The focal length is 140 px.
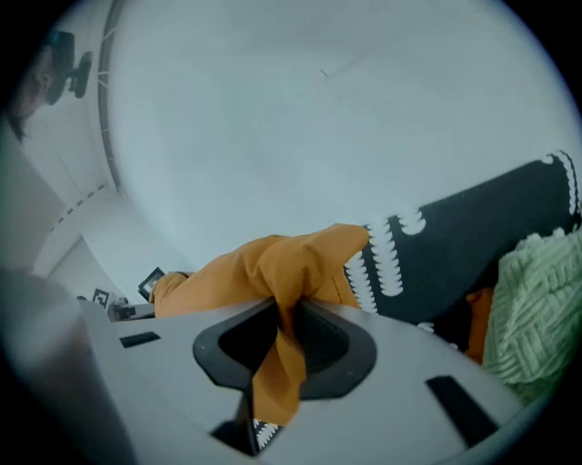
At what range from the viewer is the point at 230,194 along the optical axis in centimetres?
42.2

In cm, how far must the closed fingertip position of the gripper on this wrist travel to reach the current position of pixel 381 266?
23.3

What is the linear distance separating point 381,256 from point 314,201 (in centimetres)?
18.8

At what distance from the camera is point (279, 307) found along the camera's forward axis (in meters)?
0.098

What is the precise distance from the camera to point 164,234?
1.055 m

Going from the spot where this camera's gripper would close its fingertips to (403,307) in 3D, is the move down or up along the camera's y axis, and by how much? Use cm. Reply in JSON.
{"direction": "down", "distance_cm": 12.1}

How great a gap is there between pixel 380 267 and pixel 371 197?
0.142 metres

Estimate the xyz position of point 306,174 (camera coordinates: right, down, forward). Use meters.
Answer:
(0.031, -0.122, 0.286)

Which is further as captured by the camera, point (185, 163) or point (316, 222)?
point (185, 163)

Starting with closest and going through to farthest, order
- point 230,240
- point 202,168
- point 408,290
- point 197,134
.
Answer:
point 408,290 < point 197,134 < point 202,168 < point 230,240

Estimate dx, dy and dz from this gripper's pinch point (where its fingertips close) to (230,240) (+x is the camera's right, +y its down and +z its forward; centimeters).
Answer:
(-26.2, -1.0, 46.7)

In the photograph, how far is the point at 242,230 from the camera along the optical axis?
0.501 m

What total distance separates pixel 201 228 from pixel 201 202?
6.93 inches

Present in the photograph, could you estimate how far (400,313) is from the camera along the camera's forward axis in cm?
24.4

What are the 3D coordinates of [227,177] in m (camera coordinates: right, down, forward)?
(-0.196, -0.163, 0.384)

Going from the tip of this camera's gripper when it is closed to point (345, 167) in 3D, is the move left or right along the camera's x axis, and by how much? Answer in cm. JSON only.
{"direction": "right", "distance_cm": 10.9}

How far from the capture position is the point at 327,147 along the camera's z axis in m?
0.235

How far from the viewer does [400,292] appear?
234mm

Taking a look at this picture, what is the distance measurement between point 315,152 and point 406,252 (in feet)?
0.850

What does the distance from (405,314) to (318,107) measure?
0.473m

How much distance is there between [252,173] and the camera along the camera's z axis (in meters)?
0.341

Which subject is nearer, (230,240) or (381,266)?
(381,266)

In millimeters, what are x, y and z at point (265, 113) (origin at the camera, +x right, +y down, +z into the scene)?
(-57, -249, 236)

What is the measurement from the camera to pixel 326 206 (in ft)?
1.005

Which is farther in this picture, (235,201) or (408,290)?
(235,201)

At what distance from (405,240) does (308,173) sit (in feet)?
0.760

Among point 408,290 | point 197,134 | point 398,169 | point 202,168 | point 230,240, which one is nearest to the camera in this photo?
point 398,169
